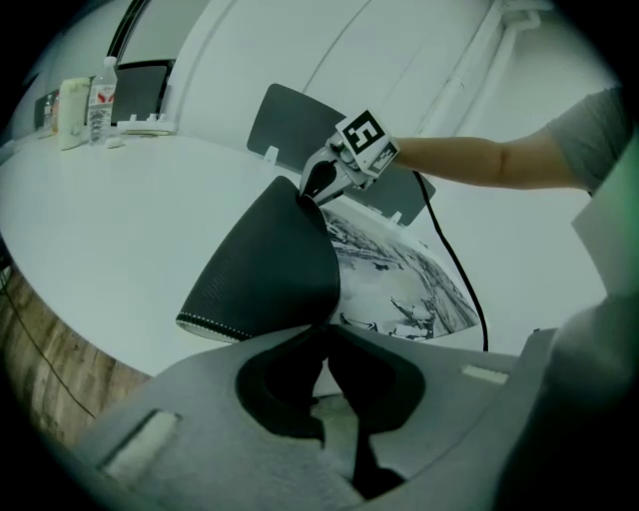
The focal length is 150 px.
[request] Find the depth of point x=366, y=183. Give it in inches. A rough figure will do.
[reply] About 10 inches.
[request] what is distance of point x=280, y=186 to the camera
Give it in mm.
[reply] Its depth is about 251 millimetres.
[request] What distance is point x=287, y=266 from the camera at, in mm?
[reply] About 132 millimetres.
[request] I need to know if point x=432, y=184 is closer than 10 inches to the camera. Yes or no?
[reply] no
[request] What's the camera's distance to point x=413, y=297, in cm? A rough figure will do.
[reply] Its depth is about 22 centimetres.
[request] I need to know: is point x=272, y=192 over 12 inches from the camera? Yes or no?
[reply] no
